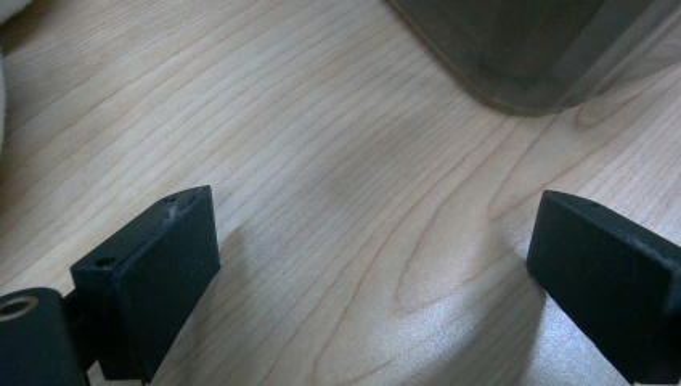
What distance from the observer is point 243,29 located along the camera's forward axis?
13.8cm

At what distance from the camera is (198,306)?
93 millimetres

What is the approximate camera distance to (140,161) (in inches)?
4.39

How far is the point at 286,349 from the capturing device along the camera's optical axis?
3.47 inches

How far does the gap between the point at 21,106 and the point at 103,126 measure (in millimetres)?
32

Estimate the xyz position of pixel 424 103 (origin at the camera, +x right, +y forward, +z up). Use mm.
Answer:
(30, 123, 32)

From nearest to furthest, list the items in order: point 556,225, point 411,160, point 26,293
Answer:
point 26,293 → point 556,225 → point 411,160

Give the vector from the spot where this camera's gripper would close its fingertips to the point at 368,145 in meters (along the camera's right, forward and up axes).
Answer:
(0.000, 0.001, 0.023)

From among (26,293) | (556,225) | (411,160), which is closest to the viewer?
(26,293)

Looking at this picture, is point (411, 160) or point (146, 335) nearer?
point (146, 335)

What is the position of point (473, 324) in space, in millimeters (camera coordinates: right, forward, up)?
(35, 91, -34)

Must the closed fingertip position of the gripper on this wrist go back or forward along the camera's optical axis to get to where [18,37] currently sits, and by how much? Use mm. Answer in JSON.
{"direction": "forward", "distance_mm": 22}

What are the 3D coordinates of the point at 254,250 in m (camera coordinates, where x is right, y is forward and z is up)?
(-0.024, 0.099, -0.016)

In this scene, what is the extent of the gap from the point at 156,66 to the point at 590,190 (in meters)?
0.156

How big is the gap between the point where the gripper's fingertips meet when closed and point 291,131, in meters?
0.039

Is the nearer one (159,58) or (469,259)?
(469,259)

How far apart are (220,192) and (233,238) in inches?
0.63

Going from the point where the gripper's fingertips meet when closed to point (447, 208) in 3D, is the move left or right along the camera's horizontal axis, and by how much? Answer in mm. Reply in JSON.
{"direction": "right", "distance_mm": 23}

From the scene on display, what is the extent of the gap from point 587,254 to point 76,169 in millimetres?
142

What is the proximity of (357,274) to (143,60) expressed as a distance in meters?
0.112

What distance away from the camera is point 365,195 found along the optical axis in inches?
4.22

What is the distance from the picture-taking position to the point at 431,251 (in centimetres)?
10.0

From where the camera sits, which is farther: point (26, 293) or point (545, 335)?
point (545, 335)

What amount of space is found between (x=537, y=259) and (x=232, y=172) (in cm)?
9.1

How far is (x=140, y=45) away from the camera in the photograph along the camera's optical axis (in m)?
0.134

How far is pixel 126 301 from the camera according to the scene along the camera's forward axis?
2.30 inches

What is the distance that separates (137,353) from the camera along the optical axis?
6.2 centimetres
